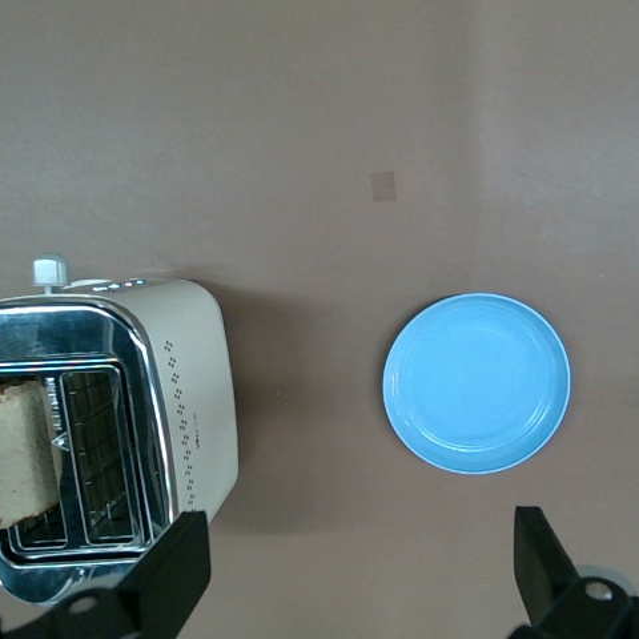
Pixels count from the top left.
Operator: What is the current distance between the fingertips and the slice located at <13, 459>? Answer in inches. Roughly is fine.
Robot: ~14 inches
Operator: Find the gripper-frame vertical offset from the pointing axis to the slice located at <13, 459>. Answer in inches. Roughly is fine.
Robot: down 2 inches
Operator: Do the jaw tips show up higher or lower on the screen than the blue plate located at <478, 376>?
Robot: lower
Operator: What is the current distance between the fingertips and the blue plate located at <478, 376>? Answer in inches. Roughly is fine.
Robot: ~16 inches
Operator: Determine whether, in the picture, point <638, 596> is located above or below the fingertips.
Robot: below
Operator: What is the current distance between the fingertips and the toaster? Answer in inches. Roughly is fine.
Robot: ~11 inches
